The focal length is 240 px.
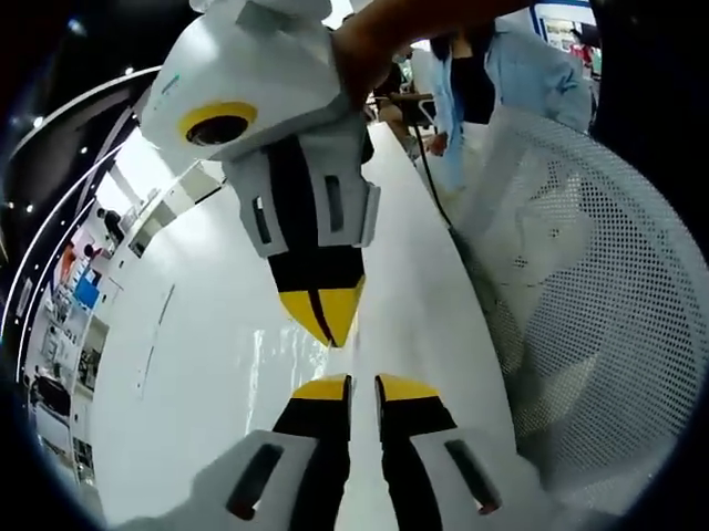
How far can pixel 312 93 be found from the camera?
62mm

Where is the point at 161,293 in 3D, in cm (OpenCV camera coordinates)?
(-52.6, 7.0, 44.8)

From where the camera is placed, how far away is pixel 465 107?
684 mm

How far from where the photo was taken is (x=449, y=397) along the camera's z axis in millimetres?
165

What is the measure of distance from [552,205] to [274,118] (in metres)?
0.20

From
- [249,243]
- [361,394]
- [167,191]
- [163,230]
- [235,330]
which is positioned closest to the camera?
[361,394]

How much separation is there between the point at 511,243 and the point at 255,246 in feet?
0.71

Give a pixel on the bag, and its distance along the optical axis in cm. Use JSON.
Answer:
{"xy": [271, 361], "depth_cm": 23.9}

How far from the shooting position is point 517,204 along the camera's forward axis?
0.589 feet

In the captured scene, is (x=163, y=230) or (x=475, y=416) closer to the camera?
(x=475, y=416)

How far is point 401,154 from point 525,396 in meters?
0.47

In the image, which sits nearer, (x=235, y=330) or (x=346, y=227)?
(x=346, y=227)

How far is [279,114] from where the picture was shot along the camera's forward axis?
2.66 inches

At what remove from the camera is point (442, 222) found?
0.29 m

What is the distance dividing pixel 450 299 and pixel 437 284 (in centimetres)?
2.2

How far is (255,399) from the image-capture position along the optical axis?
213 mm

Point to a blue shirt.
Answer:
(521,79)

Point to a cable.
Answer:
(429,176)

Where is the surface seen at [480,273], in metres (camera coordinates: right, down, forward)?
(0.130, 0.007, 0.233)

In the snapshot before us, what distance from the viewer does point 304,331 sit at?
0.829ft
